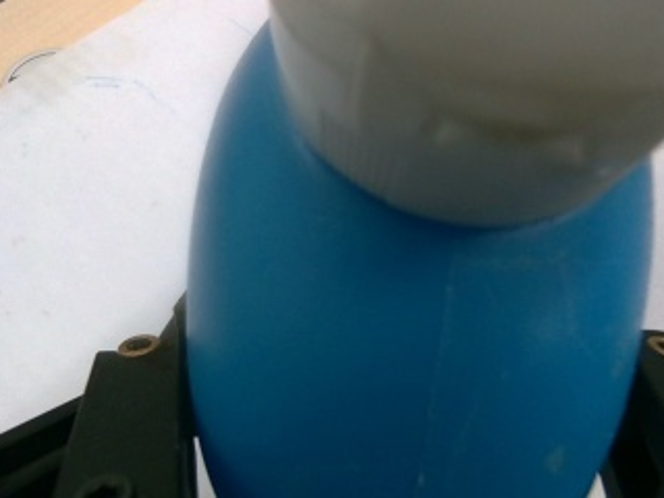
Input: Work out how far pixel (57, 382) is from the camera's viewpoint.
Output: 19.4cm
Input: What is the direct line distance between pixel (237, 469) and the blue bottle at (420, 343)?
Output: 3.3cm
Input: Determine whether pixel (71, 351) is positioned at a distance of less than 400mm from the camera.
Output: yes
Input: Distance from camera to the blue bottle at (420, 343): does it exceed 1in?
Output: yes
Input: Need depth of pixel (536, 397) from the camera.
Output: 5.9cm
